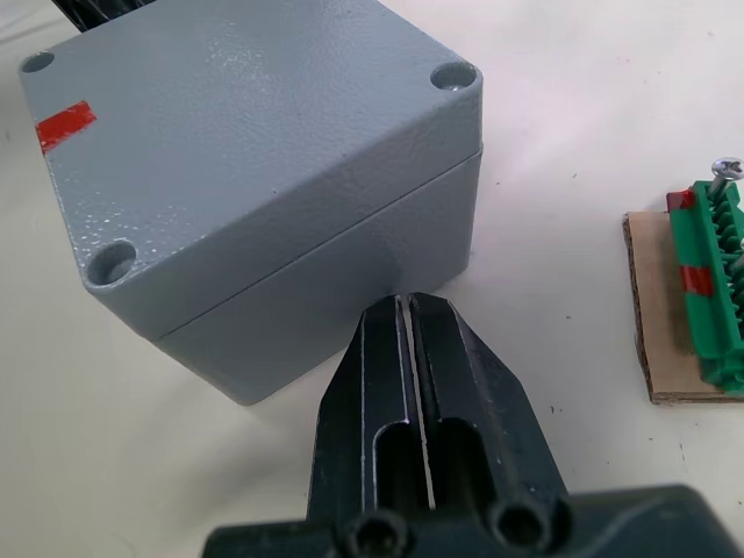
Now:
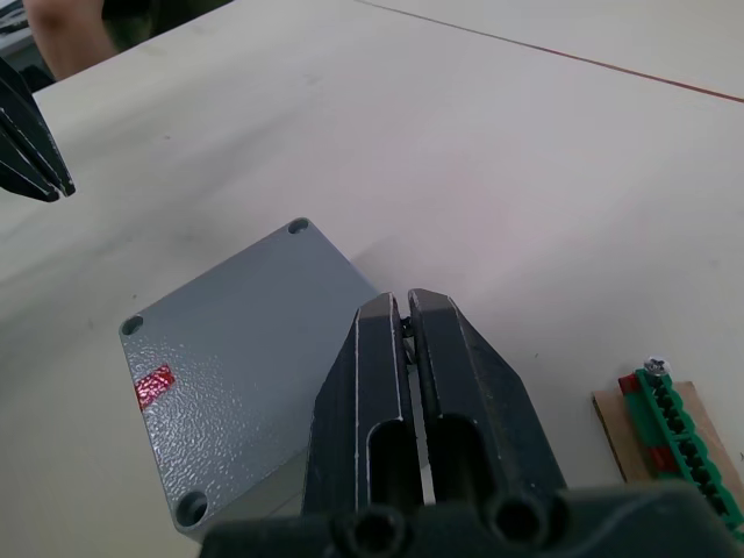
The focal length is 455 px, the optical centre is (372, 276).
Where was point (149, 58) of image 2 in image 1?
out of view
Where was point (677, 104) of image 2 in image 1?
out of view
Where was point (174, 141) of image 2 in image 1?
out of view
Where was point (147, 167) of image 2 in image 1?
out of view
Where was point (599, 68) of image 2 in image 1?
out of view
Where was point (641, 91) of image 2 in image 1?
out of view
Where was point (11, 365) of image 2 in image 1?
out of view
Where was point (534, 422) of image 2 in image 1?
on the gripper
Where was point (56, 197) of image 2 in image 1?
out of view
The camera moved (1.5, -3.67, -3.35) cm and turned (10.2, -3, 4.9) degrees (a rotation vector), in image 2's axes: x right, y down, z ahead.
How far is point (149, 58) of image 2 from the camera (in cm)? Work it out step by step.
Match in image 1: out of view, so can't triangulate
Depth ≈ 43.1 cm
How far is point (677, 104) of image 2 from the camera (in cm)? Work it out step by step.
Match in image 1: out of view, so can't triangulate
Depth ≈ 23.2 cm
